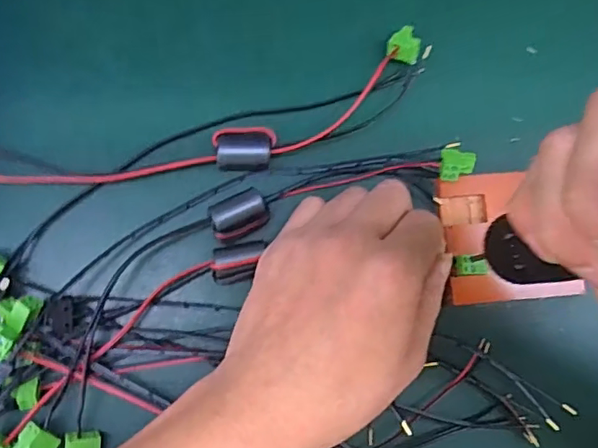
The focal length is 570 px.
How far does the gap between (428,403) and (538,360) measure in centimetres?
8.5

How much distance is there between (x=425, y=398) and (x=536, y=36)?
8.94 inches

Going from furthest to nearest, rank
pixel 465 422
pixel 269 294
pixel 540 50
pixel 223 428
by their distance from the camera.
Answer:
pixel 540 50
pixel 465 422
pixel 269 294
pixel 223 428

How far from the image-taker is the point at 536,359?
13.58 inches

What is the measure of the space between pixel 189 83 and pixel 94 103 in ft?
0.176

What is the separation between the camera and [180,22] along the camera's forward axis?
1.085 ft

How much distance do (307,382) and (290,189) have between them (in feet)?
0.381

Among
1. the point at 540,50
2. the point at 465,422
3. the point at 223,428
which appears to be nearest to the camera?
the point at 223,428

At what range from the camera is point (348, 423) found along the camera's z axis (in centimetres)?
24.3

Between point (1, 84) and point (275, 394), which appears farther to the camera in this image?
point (1, 84)

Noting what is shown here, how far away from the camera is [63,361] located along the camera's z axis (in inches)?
11.31

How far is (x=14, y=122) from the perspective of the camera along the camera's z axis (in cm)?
30.9

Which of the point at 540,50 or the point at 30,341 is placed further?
the point at 540,50

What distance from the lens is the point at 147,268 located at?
30.5 cm

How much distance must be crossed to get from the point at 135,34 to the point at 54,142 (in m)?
0.078

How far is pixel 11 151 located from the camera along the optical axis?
1.008 ft

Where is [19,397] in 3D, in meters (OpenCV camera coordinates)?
(-0.137, 0.085, 0.276)

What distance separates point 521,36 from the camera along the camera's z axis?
1.141 ft

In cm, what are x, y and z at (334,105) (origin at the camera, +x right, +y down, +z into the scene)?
(2.0, -6.8, 32.6)

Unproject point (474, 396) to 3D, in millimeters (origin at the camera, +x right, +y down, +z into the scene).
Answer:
(96, 94, 311)

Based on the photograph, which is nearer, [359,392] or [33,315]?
[359,392]

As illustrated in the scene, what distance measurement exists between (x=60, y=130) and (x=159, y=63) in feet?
0.220

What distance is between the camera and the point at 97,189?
0.306 m
